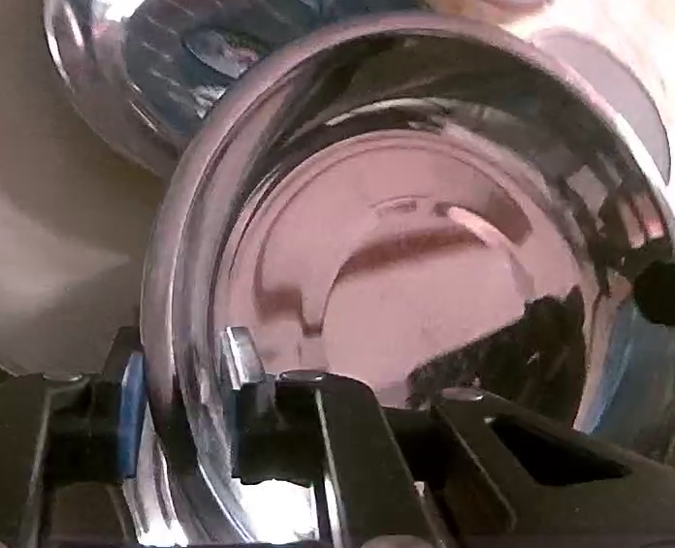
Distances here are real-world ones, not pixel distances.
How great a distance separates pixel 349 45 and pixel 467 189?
5.8 centimetres

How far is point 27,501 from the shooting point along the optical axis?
0.07 m

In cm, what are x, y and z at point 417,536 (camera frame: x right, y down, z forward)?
(0.9, 2.6, 7.0)

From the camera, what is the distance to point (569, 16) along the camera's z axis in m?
0.37

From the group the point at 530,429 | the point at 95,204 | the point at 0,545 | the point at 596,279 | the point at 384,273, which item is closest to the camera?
the point at 0,545

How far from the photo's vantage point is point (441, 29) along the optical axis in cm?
17.5

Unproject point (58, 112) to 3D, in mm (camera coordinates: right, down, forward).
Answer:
(-99, -57, 241)

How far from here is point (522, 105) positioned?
0.653 feet

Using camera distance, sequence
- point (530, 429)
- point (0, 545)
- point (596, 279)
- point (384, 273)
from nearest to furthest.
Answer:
1. point (0, 545)
2. point (530, 429)
3. point (384, 273)
4. point (596, 279)

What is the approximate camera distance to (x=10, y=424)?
0.09 meters

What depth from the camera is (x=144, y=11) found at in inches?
10.65

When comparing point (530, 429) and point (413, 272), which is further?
point (413, 272)

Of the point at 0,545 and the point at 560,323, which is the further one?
the point at 560,323

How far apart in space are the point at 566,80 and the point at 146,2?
171mm

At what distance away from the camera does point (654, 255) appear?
206 mm

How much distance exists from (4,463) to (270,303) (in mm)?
99

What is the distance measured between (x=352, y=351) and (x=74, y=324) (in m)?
0.09

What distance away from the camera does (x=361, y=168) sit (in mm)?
187

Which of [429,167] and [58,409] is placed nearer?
[58,409]

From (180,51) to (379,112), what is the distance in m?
0.12

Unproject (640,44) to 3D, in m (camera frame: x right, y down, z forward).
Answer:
(0.182, -0.125, 0.384)

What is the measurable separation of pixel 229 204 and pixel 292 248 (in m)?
0.02

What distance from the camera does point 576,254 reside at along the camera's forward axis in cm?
21.3
